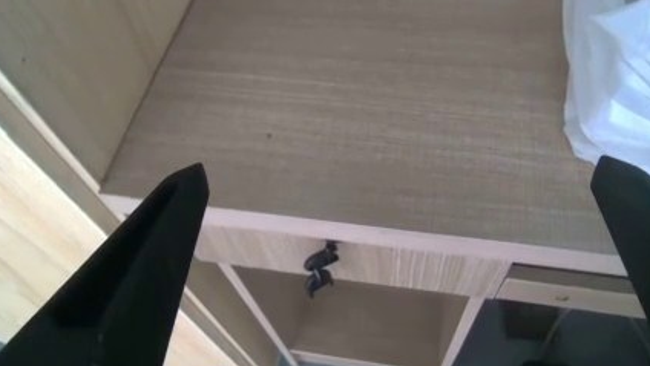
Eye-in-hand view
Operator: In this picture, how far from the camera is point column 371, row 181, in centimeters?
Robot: approx. 37 centimeters
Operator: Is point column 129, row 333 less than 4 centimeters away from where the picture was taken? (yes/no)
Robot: no
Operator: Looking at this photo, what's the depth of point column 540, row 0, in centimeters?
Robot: approx. 47 centimeters
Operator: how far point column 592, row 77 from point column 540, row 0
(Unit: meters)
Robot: approx. 0.17 meters
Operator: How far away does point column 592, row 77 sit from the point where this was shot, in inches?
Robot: approx. 13 inches
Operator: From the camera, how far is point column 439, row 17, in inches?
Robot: approx. 18 inches
